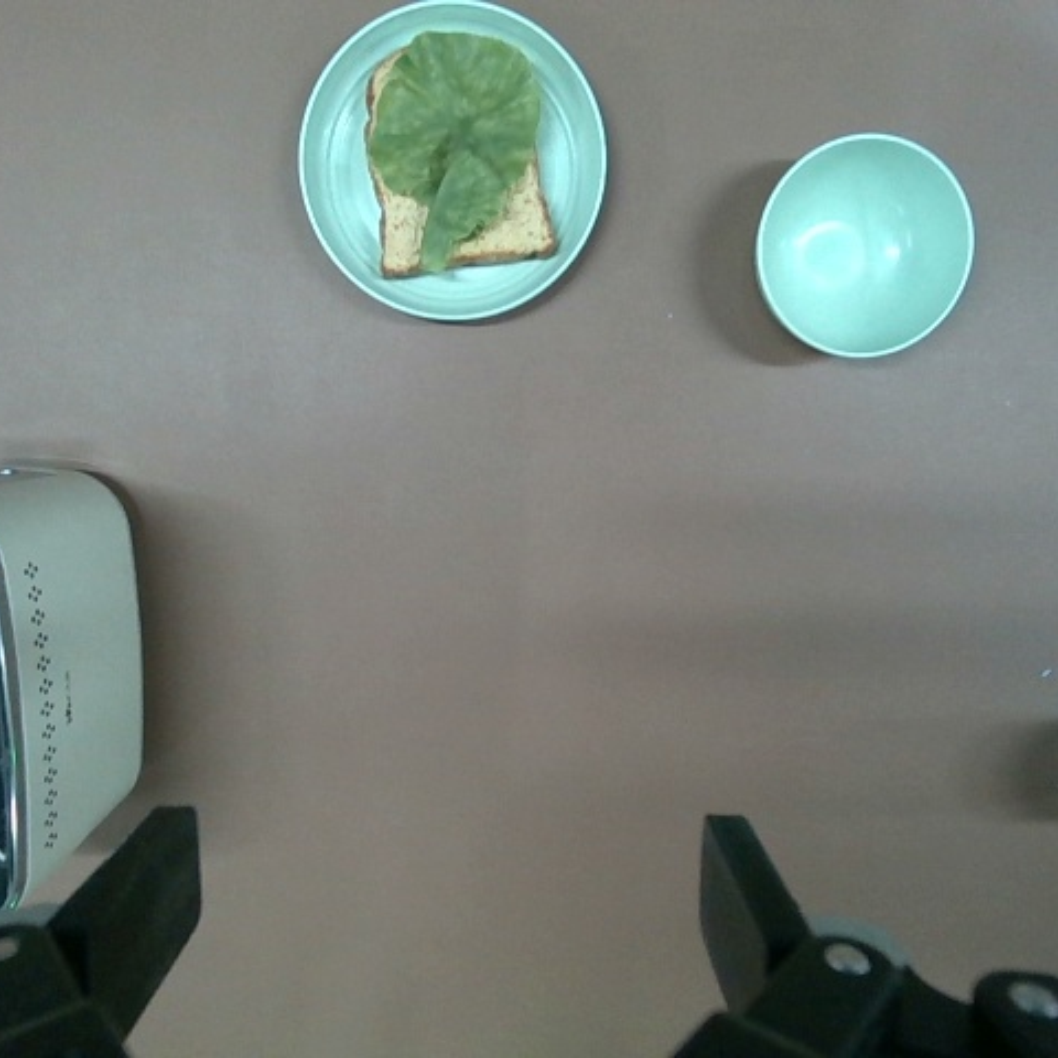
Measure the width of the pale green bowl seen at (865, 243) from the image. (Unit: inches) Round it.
5 in.
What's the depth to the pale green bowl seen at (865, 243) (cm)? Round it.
57 cm.
